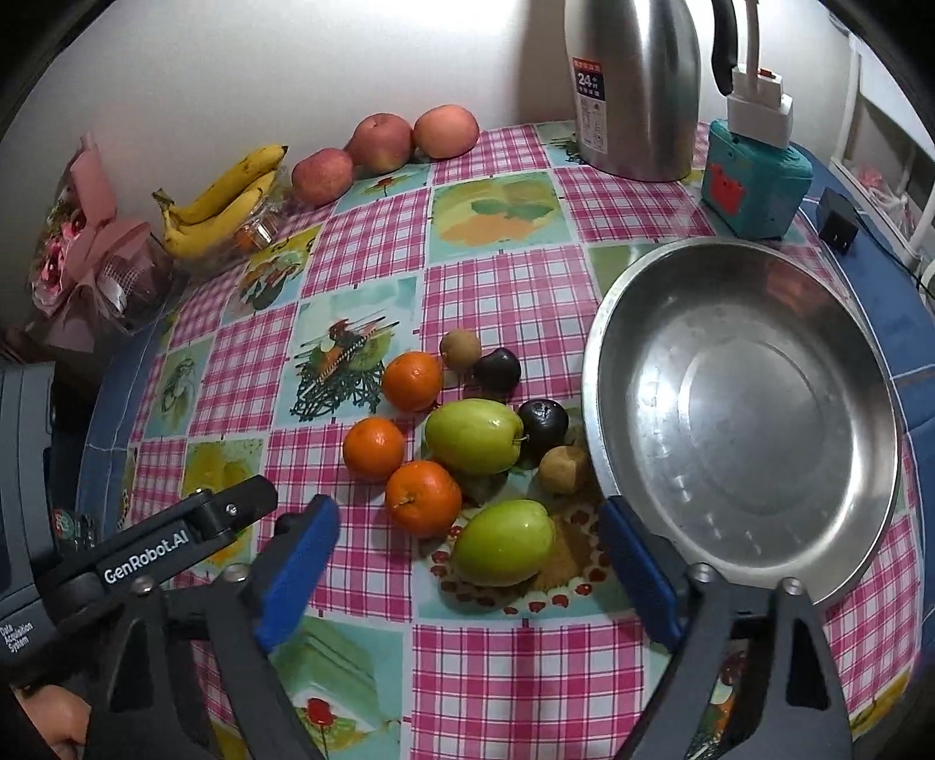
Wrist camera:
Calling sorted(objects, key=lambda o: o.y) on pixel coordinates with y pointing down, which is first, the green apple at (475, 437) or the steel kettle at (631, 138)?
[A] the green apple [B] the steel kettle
[B]
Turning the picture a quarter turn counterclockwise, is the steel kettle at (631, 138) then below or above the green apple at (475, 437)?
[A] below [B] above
[B]
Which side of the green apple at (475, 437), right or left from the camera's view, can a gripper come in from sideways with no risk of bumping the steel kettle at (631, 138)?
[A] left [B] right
[A]
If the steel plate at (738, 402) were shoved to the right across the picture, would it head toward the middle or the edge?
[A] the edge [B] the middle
[A]
